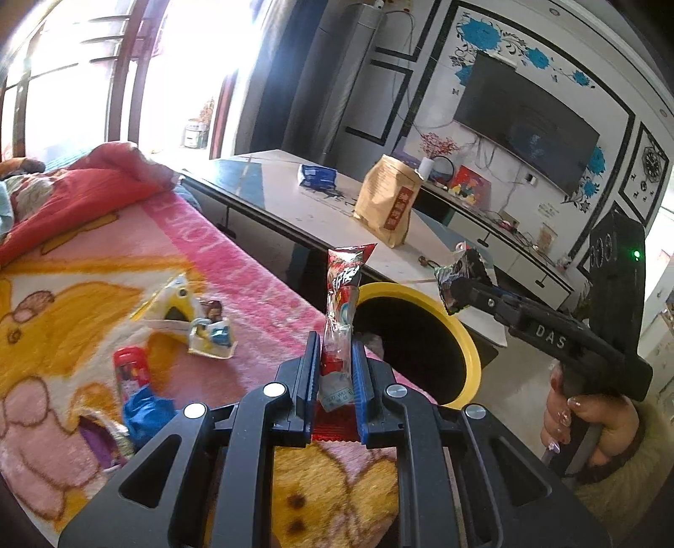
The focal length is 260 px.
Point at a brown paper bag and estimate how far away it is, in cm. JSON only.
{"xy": [391, 185], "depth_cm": 73.3}
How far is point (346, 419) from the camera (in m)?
0.091
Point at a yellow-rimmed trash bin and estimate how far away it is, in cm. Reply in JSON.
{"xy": [429, 347], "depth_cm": 50.8}
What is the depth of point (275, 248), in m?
0.816
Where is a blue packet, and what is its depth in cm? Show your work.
Location: (316, 178)
Endpoints: (297, 175), (336, 179)
Size in the image = sqrt((336 - 297)^2 + (179 - 175)^2) = 39 px
True size: about 16.1 cm
Depth = focal length * true size / size in the image = 260 * 16.1 / 39 = 107.3 cm
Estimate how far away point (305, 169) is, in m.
1.004
